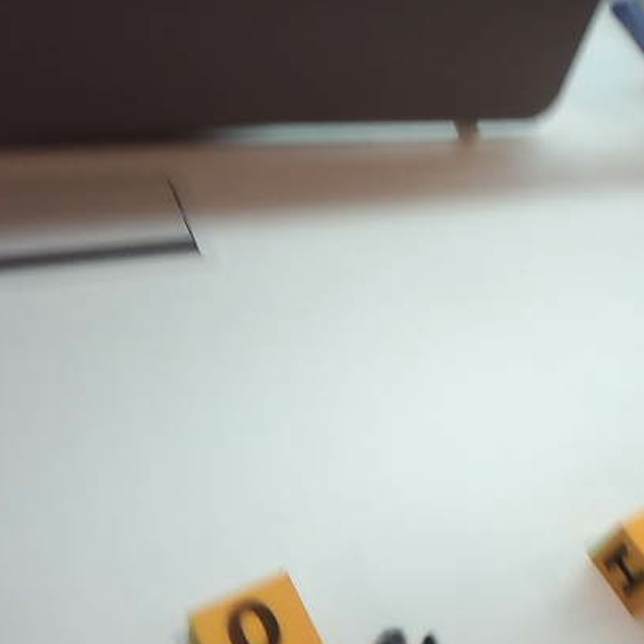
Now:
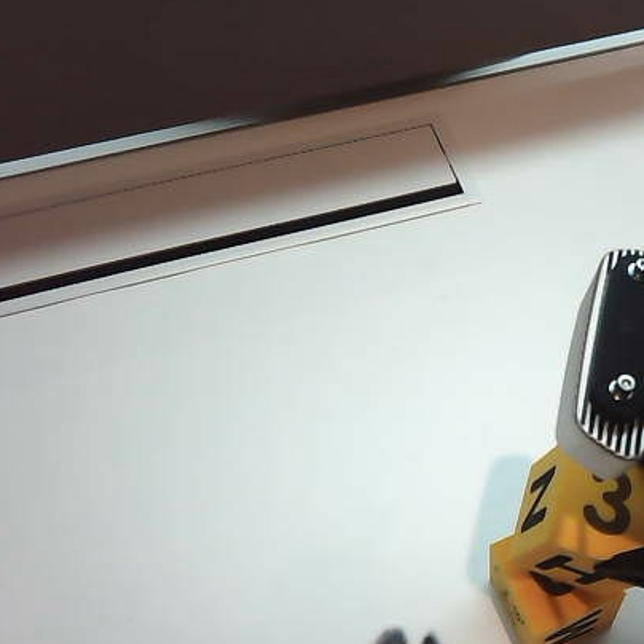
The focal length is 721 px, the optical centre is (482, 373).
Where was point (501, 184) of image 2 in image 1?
[241, 249]
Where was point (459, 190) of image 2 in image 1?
[195, 250]
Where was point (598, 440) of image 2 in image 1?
moved
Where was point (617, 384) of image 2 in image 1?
moved
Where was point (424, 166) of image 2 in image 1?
[157, 221]
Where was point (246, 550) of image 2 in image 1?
out of view
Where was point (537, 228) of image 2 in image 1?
[275, 298]
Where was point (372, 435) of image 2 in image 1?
[65, 506]
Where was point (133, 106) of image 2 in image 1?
out of view
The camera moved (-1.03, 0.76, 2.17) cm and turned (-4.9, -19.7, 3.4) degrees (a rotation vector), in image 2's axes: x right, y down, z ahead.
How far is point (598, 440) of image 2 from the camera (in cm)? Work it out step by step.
In image 1: it moved, so can't triangulate
Depth ≈ 21.3 cm
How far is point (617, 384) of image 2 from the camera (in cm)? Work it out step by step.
In image 1: it moved, so can't triangulate
Depth ≈ 21.3 cm
